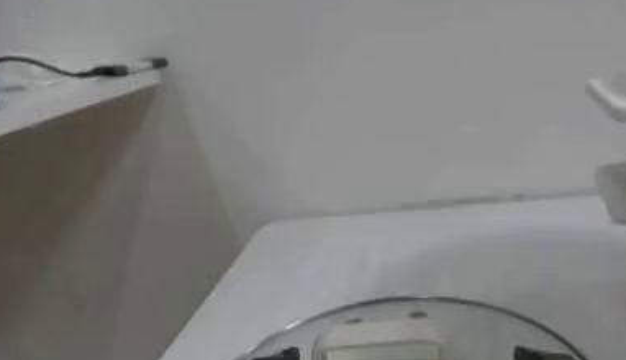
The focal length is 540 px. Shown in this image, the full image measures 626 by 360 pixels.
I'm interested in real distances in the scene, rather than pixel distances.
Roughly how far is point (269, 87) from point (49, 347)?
21.77 inches

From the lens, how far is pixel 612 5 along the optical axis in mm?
554

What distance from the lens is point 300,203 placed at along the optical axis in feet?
2.320

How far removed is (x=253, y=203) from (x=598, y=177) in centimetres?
47.5

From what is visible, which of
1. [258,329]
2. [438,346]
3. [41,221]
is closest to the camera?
[438,346]

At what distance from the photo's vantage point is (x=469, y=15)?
59.3 cm

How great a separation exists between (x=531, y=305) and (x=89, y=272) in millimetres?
632

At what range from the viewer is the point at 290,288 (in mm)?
529

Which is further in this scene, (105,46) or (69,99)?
(105,46)

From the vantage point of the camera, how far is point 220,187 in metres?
0.726

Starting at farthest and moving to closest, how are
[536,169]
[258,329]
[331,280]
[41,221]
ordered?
1. [41,221]
2. [536,169]
3. [331,280]
4. [258,329]

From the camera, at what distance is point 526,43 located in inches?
23.10

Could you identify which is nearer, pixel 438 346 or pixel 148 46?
pixel 438 346

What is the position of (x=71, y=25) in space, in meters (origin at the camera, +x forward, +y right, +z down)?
(0.708, -0.288, -0.184)

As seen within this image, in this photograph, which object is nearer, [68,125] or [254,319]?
[254,319]

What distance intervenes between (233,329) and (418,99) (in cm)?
33.7

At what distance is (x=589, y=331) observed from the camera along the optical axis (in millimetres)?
376

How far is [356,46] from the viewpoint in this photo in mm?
634

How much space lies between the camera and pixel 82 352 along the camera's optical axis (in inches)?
33.88

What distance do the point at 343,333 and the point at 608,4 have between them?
1.547 ft

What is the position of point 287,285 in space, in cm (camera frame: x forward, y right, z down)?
(53.8, -2.4, 10.6)

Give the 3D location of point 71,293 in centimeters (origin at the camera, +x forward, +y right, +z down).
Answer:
(82.8, -35.3, 17.0)

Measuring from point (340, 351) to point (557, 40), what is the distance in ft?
1.466
